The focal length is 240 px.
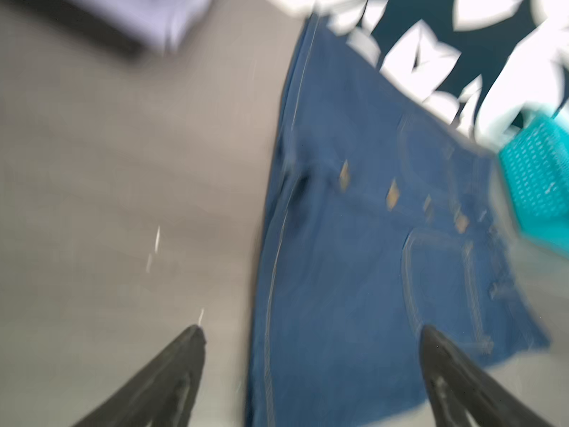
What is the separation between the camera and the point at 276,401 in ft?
0.64

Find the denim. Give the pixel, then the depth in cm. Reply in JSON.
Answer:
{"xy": [346, 277], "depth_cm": 25.6}

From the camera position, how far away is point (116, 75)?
23.1 cm

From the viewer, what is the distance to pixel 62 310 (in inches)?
6.74

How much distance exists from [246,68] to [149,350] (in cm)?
28.5

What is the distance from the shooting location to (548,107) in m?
0.44

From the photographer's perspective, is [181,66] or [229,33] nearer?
[181,66]

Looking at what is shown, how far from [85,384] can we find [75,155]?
150 mm

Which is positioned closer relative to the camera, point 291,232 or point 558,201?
point 291,232

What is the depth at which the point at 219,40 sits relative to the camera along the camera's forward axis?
29.1 cm

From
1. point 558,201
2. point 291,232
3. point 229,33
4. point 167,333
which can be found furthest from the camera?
point 558,201

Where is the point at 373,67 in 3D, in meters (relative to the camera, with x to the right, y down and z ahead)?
(0.165, -0.252, 0.417)

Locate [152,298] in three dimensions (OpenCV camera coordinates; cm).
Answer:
(-9.7, 5.8, 19.0)

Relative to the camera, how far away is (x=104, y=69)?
22.8cm

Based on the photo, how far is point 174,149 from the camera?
9.05 inches

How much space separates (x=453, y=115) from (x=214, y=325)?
0.60 metres

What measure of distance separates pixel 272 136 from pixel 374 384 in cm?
26.4

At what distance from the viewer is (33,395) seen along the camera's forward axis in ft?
0.52
